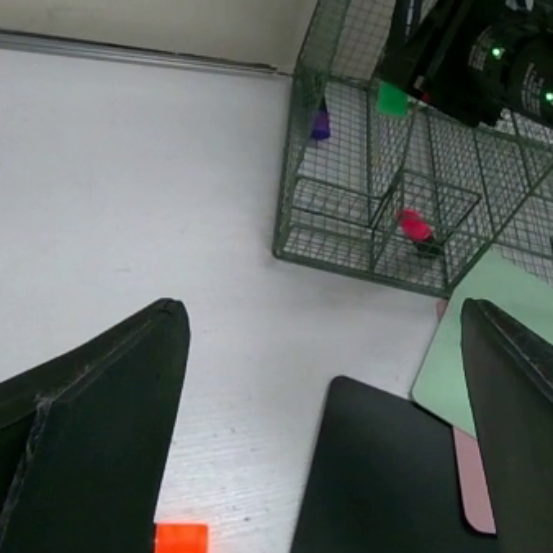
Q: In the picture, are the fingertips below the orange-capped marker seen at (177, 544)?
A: no
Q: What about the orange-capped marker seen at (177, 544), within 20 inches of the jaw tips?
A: yes
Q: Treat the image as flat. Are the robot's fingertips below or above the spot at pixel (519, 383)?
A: above
